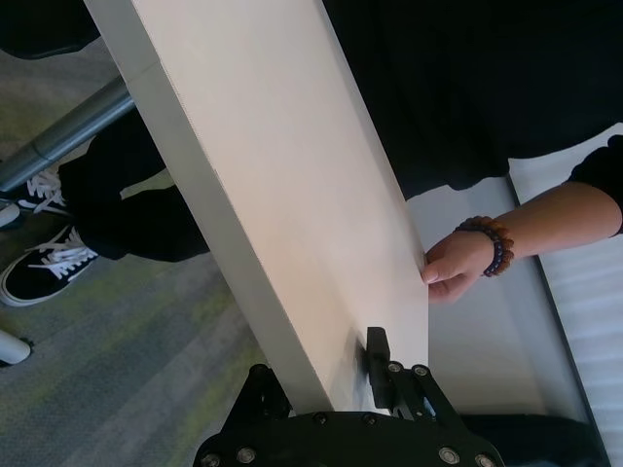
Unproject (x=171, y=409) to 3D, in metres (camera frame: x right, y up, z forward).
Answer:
(-0.378, -0.469, 1.030)

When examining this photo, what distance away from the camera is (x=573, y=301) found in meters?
1.222

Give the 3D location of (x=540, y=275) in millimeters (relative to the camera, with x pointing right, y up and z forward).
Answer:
(744, -130, 1236)

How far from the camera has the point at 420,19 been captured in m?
0.427

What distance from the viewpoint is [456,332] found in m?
1.392

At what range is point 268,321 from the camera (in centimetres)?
12.8

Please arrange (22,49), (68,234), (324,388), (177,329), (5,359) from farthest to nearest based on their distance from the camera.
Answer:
(177,329) > (68,234) > (5,359) > (22,49) > (324,388)

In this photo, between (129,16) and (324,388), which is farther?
(324,388)

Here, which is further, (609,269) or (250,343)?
(250,343)

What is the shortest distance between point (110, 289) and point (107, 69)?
737mm

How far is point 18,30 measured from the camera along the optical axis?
0.194 m

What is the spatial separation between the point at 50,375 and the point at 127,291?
276 mm

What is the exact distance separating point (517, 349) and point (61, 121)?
146.1 cm

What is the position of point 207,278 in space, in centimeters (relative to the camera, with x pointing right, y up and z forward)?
(-36.1, -15.0, 133.7)

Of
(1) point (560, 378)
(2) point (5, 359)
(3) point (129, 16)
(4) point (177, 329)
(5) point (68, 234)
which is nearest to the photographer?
(3) point (129, 16)

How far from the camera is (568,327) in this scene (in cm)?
125.3

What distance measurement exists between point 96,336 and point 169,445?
13.57 inches

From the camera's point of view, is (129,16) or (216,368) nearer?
(129,16)

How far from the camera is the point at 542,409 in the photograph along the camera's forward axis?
137.3 cm

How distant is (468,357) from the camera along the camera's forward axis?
140.8cm

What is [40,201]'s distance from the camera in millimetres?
824

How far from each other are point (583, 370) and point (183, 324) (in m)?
1.326

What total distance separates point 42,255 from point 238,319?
0.726 meters
